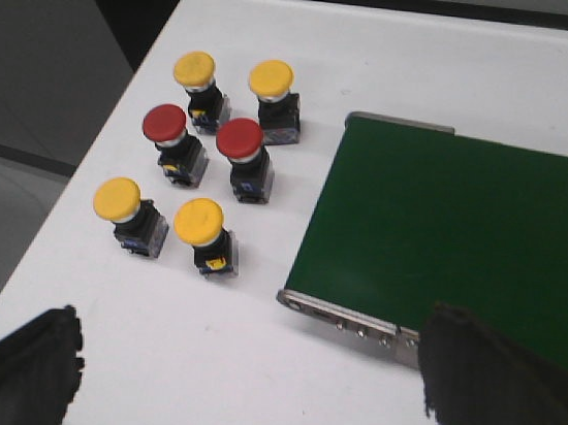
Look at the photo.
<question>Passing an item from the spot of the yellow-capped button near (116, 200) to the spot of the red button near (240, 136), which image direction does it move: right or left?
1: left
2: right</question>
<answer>2</answer>
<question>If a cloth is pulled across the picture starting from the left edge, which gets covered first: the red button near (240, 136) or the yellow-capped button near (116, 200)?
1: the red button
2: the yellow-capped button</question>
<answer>2</answer>
